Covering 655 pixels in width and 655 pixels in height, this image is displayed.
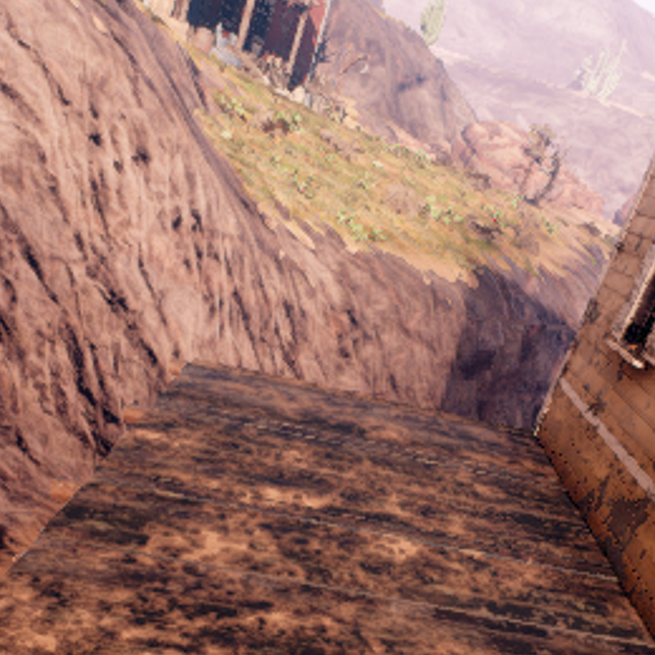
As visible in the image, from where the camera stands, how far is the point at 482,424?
1010 centimetres

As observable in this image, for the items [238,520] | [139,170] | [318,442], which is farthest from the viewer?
[139,170]

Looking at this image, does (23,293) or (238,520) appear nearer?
(238,520)

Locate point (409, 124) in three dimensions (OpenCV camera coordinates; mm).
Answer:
(5848, -12785, 57322)

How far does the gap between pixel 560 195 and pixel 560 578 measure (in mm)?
48367

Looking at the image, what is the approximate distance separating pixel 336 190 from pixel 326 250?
12.4 ft

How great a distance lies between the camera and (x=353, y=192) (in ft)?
78.2

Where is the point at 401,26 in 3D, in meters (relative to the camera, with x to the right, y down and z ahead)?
(5.41, -19.06, 58.55)

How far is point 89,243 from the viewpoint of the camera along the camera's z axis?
15.0 meters

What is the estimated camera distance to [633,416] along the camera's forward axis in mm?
7387

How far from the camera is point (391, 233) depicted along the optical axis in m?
22.6

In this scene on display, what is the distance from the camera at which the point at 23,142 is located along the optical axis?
1492 centimetres

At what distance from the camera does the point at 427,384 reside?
20.1 metres

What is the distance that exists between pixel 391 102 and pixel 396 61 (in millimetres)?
2767

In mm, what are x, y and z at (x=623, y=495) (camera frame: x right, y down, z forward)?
(2704, 1516, 6931)

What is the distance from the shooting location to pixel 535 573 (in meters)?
6.19

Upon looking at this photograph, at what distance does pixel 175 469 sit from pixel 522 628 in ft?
10.5

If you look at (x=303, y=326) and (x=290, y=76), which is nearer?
(x=303, y=326)

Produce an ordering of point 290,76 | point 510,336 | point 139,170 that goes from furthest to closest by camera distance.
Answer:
point 290,76 > point 510,336 > point 139,170

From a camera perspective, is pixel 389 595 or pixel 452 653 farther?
pixel 389 595

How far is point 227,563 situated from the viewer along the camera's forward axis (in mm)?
5451

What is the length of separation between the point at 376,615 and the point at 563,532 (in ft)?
8.92

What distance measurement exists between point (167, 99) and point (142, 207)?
244 cm
